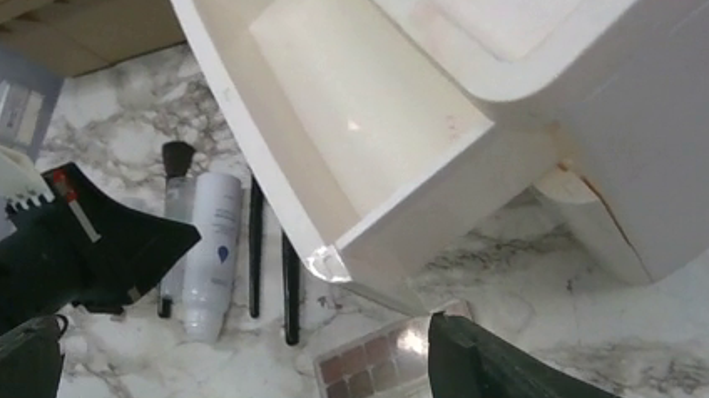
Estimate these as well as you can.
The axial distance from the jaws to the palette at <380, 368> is 6.4 inches.
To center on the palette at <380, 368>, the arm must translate right.
